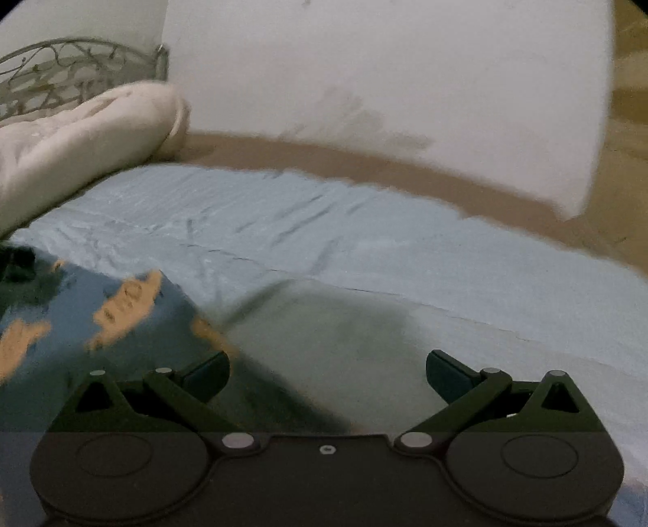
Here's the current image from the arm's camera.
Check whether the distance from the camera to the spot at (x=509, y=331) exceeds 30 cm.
no
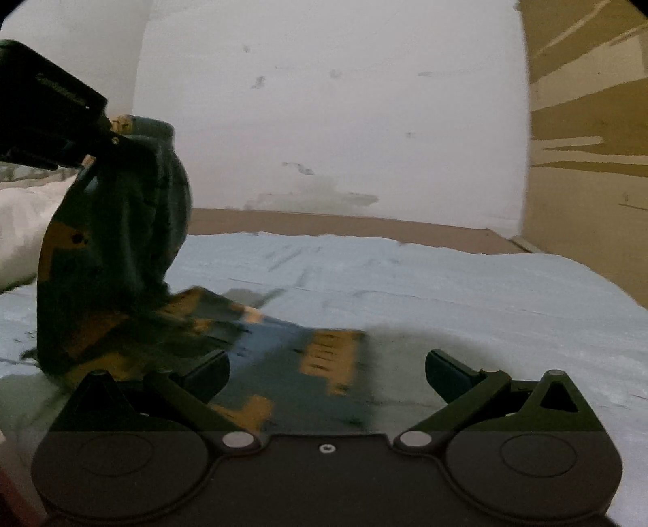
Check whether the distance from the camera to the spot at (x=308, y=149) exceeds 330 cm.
no
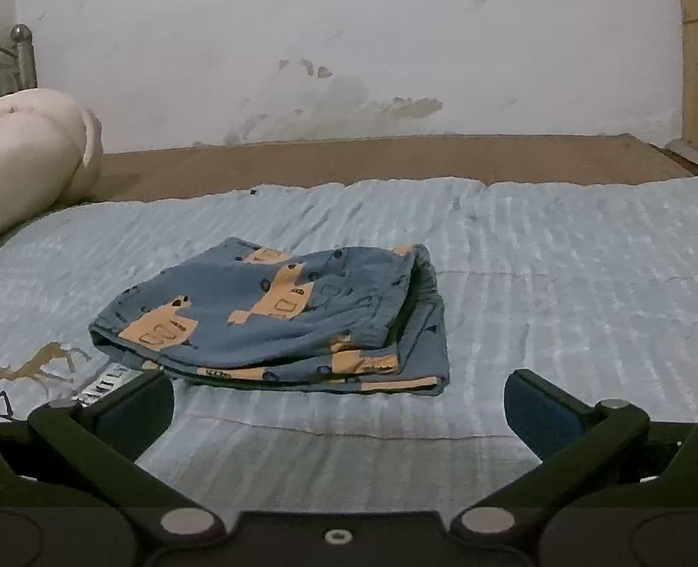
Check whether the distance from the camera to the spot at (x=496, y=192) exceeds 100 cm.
no
